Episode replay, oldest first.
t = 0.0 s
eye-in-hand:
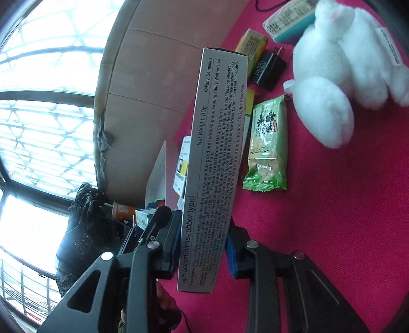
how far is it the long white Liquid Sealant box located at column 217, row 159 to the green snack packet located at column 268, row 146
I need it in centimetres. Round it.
Approx. 7 cm.

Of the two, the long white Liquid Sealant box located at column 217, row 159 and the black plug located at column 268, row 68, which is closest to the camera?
The long white Liquid Sealant box.

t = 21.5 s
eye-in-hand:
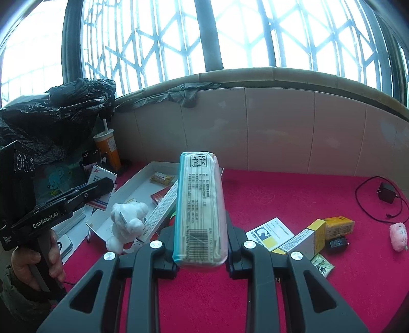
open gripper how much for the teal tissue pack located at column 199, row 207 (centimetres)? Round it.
Approx. 3 cm.

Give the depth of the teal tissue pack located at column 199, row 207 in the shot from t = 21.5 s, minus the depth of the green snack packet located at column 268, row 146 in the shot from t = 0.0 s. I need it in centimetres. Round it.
-4 cm.

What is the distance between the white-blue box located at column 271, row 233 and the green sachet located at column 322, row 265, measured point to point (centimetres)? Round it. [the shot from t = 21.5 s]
Approx. 12 cm.

